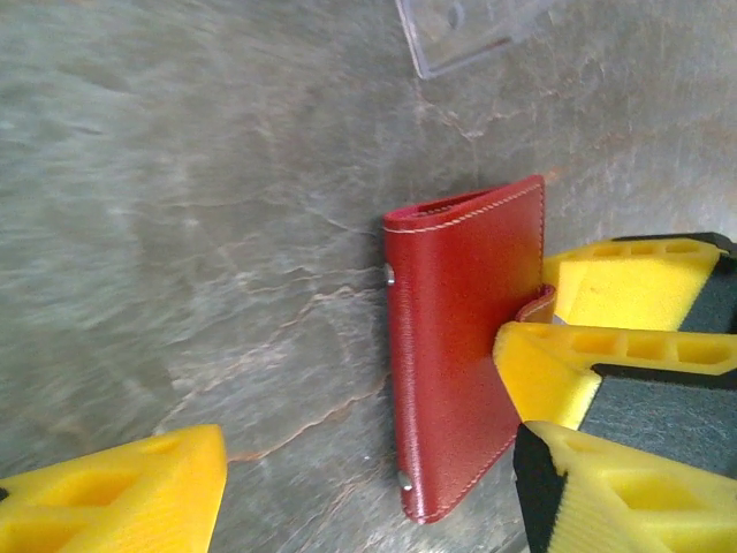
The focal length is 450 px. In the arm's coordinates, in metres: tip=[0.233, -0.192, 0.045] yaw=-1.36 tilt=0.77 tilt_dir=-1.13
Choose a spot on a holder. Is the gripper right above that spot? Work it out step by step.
Holder: pixel (461, 347)
Where the gripper would land: (277, 383)
Offset right in the image: about 0.054 m
Offset up in the image: about 0.000 m
Image right, in the arm's axes = (cos(yaw), sin(yaw)) = (cos(-1.36), sin(-1.36)) = (0.209, -0.978)
Image up, in the arm's axes = (-sin(yaw), cos(yaw)) = (0.978, 0.209)
Move = offset right * image right + offset up * image up = 0.054 * (0.209, -0.978) + 0.000 * (0.978, 0.209) = (0.011, -0.053) m
New position = tip + move = (0.233, -0.192) + (0.011, -0.053) = (0.244, -0.245) m
Length of the move = sqrt(0.011^2 + (-0.053)^2) = 0.054 m
Lined up (within 0.02 m)? 0.054 >= 0.02, so no
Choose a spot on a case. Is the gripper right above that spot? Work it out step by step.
Case: pixel (466, 28)
Where the gripper would land: (277, 383)
Offset right in the image: about 0.073 m
Offset up in the image: about 0.093 m
Image right, in the arm's axes = (cos(yaw), sin(yaw)) = (cos(-1.36), sin(-1.36)) = (0.209, -0.978)
Image up, in the arm's axes = (-sin(yaw), cos(yaw)) = (0.978, 0.209)
Move = offset right * image right + offset up * image up = 0.073 * (0.209, -0.978) + 0.093 * (0.978, 0.209) = (0.106, -0.052) m
New position = tip + move = (0.233, -0.192) + (0.106, -0.052) = (0.339, -0.244) m
Length of the move = sqrt(0.106^2 + (-0.052)^2) = 0.118 m
Lined up (within 0.02 m)? 0.118 >= 0.02, so no
